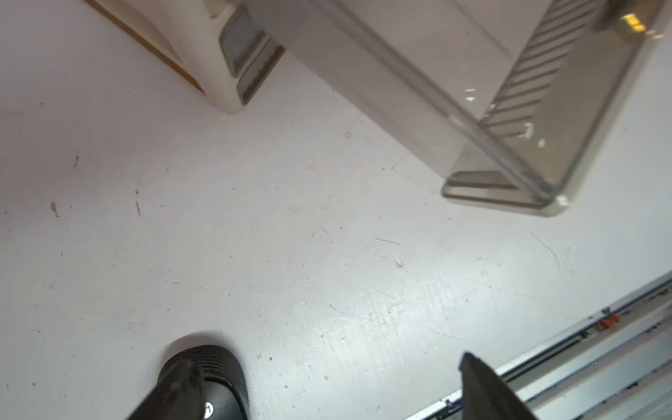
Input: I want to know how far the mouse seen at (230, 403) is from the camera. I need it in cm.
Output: Close to 28.5 cm.
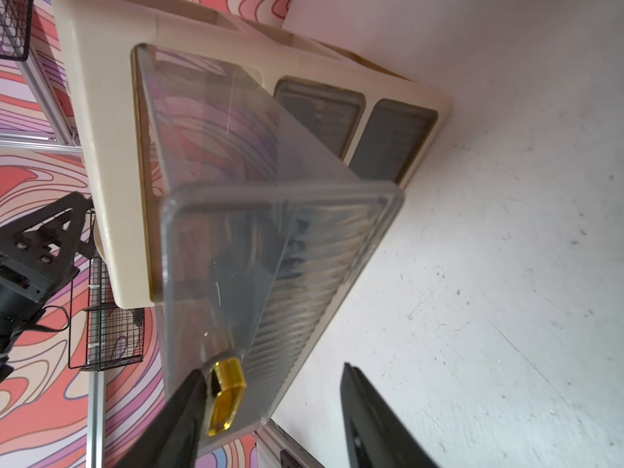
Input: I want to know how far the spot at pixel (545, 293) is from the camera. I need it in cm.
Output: Close to 19.1 cm.
